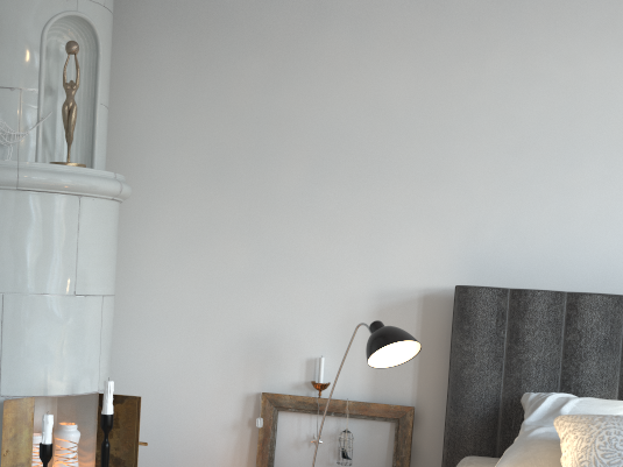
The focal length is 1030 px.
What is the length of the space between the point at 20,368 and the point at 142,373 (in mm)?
719

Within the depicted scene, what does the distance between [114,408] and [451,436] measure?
1087 mm

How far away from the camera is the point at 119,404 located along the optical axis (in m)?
3.29

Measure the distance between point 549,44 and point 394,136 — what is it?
0.56m

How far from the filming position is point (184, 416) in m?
3.68

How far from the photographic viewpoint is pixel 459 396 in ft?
10.9

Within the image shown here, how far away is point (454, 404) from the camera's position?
10.9ft

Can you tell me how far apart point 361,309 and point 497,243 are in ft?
1.62

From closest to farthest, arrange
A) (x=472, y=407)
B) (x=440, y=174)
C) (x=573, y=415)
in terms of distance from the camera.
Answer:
(x=573, y=415), (x=472, y=407), (x=440, y=174)

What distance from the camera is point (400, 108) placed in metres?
3.56

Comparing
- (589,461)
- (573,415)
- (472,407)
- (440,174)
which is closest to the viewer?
(589,461)

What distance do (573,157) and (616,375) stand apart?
710 millimetres

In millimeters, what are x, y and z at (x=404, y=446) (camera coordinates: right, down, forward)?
(313, 714, 3462)

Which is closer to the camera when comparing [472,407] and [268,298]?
[472,407]

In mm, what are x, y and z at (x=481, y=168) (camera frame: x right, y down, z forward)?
(551, -208, 3498)

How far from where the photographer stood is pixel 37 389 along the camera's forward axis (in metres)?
3.09

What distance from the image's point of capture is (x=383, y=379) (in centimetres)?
353

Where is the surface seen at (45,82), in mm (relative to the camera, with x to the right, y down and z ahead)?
(-844, -482, 3277)

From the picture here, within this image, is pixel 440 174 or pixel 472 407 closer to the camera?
pixel 472 407

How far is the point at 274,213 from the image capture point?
11.9 feet

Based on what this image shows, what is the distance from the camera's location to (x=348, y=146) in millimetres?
3595

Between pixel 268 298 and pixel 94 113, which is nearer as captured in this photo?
pixel 94 113

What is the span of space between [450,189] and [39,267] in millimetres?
1372
